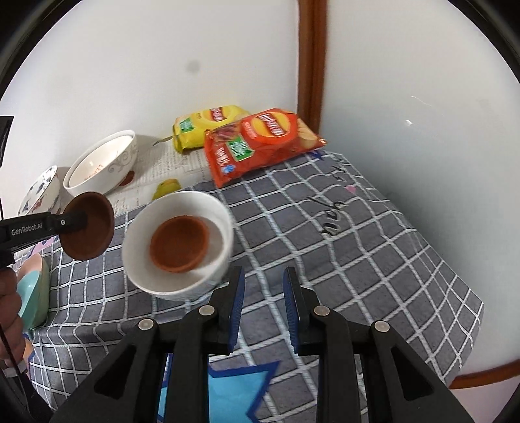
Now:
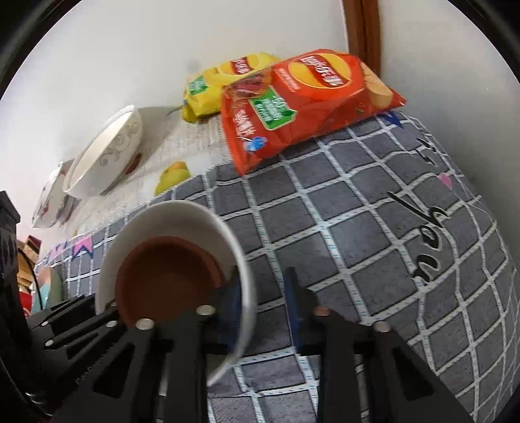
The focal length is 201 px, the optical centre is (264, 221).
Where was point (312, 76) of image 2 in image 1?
[265, 129]
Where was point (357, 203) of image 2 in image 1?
[287, 202]
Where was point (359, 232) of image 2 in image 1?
[288, 215]
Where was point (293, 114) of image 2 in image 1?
[252, 152]
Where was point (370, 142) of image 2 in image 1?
[299, 170]
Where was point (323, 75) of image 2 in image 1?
[272, 128]
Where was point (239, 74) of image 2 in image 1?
[216, 121]
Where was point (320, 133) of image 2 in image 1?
[267, 164]
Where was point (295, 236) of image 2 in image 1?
[251, 218]
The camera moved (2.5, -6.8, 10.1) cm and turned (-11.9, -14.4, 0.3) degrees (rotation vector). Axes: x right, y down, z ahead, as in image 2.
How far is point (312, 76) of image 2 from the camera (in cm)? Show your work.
In image 1: (265, 129)
Lens distortion: too large to triangulate
Depth by eye ≈ 15.6 cm
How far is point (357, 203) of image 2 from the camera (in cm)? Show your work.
In image 1: (287, 202)
Lens distortion: too large to triangulate
Depth by eye ≈ 14.8 cm
